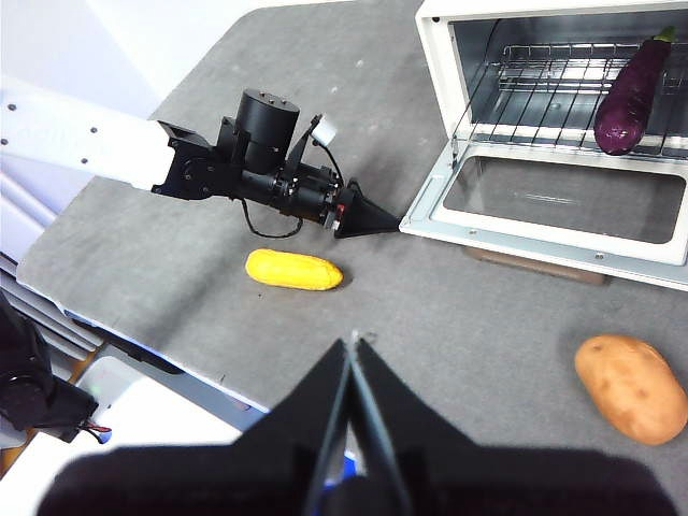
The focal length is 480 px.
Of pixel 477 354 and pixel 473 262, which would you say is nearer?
pixel 477 354

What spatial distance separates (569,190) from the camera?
0.547 m

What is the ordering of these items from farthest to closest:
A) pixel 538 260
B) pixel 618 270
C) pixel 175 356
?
pixel 175 356, pixel 538 260, pixel 618 270

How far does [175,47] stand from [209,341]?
109.6cm

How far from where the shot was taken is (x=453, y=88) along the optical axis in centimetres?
54.9

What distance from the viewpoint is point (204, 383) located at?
57.9cm

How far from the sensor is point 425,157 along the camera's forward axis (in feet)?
2.152

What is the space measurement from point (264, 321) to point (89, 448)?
9.62 inches

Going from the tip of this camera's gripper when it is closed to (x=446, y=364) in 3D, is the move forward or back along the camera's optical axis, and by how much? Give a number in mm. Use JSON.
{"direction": "forward", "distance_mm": 346}

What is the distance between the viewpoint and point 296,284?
57.7cm

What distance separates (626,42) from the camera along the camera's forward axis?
543 millimetres

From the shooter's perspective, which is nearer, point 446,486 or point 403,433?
point 446,486

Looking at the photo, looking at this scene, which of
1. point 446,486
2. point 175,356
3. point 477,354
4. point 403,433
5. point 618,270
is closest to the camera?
point 446,486

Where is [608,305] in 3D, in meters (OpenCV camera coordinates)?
(0.241, 0.046, 0.459)

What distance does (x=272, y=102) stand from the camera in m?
0.466

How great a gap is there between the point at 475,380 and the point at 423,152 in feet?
1.080

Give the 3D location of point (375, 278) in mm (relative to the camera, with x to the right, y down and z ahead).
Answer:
(27, 26, 570)

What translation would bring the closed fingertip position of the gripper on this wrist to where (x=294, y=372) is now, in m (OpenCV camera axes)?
(-0.065, 0.103, 0.403)

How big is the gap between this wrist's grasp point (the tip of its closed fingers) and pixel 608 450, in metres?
0.356

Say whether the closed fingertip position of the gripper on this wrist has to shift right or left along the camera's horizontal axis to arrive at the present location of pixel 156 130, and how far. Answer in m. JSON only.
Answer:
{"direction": "left", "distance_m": 0.175}

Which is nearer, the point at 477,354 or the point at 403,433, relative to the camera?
the point at 403,433

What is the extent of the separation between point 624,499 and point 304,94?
85.5 cm

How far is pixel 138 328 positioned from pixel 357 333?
1.058 ft

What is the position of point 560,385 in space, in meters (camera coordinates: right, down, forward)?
(0.185, 0.115, 0.434)

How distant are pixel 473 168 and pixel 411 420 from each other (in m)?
0.564

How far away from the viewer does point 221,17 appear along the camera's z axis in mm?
1205

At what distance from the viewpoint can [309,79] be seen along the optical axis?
864 millimetres
